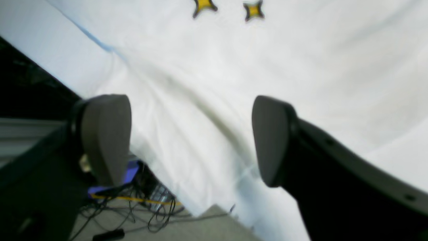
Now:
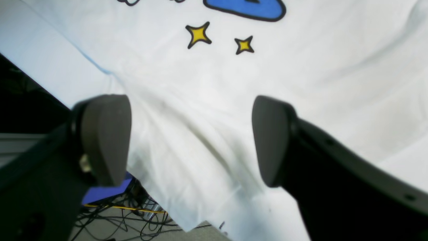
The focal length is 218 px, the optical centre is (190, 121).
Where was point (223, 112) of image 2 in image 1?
[233, 85]
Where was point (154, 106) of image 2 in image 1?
[158, 82]
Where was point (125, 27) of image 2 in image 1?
out of view
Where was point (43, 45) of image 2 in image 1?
[40, 25]
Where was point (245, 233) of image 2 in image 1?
[257, 215]
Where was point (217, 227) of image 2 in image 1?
[227, 210]
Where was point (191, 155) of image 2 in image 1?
[199, 134]
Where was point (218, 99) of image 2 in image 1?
[227, 72]
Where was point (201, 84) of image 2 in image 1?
[208, 57]
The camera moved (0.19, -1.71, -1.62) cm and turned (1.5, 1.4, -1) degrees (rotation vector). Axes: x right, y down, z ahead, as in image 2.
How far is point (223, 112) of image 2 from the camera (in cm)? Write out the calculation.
In image 1: (233, 85)
Lens distortion: small
With the camera's turn undone = (233, 85) rotated by (-1.5, -1.4, 1) degrees = (228, 92)
Disparity in y = 92 − 112 = -20 px
Pixels from centre = 92 − 121 = -29 px
Depth = (focal length × move down − pixels from centre × move ahead) / disparity = (218 × (-1.71) − (-29) × (-1.62)) / (-20) = (-372.78 − 46.98) / (-20) = -419.76 / (-20) = 21.0 cm
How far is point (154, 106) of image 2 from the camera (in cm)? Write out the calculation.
In image 1: (158, 82)
Lens distortion: small
With the camera's turn undone = (158, 82) rotated by (-1.5, -1.4, 1) degrees = (153, 87)
Disparity in y = 87 − 106 = -19 px
Pixels from centre = 87 − 121 = -34 px
Depth = (focal length × move down − pixels from centre × move ahead) / disparity = (218 × (-1.71) − (-34) × (-1.62)) / (-19) = (-372.78 − 55.08) / (-19) = -427.86 / (-19) = 22.5 cm
